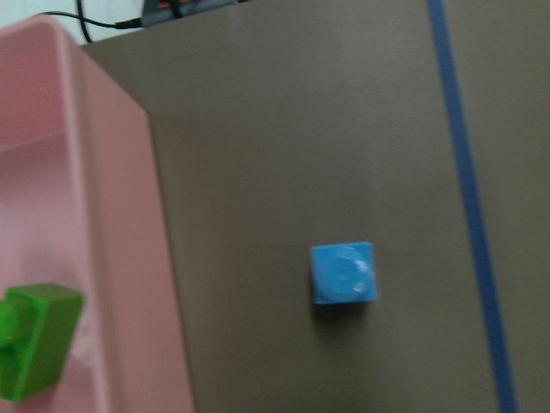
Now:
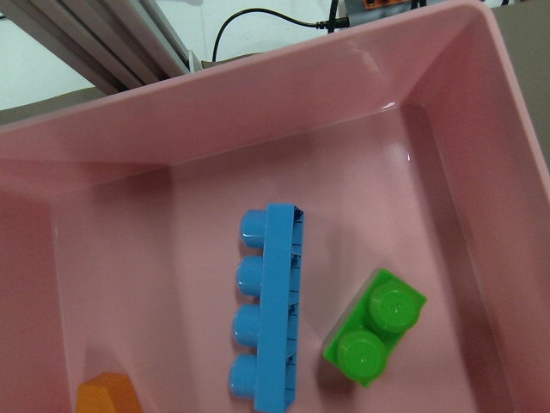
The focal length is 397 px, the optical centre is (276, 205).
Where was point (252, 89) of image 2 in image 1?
out of view
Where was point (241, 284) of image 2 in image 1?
out of view
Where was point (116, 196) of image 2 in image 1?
out of view
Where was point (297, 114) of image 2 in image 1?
[5, 127]
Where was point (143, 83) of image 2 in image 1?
out of view
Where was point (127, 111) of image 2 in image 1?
out of view
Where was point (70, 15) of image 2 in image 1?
out of view
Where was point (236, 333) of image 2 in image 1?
out of view
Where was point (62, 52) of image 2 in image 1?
out of view
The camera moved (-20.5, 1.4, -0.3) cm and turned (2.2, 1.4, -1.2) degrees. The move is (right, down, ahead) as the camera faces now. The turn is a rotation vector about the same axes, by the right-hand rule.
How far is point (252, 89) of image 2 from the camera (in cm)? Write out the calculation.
In image 1: out of view, so can't triangulate
Depth: about 22.7 cm
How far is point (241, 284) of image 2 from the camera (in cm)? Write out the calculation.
In image 1: out of view, so can't triangulate
Depth: about 26.3 cm
